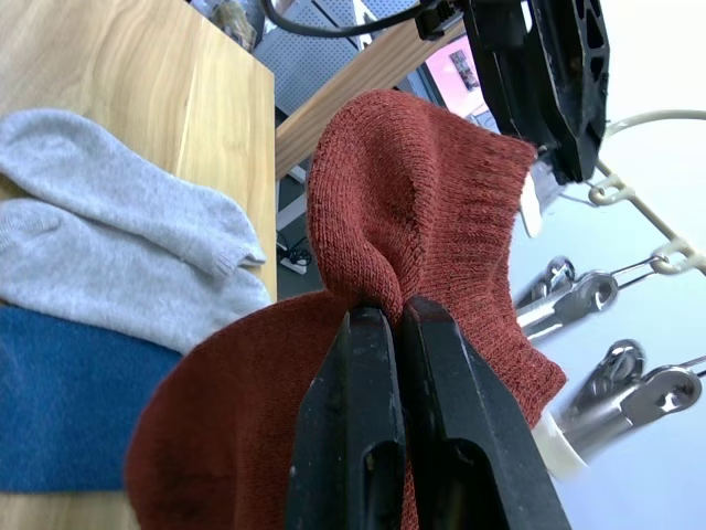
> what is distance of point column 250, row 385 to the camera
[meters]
It's about 0.116 meters away.
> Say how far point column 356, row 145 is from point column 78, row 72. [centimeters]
Roughly 32.7 centimeters in a straight line.
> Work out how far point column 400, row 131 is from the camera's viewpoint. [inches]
Close to 4.2 inches.
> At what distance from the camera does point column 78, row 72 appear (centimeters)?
About 32.3 centimeters.
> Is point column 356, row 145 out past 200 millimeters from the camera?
No.
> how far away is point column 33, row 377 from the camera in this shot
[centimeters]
Somewhere near 20.2 centimeters.
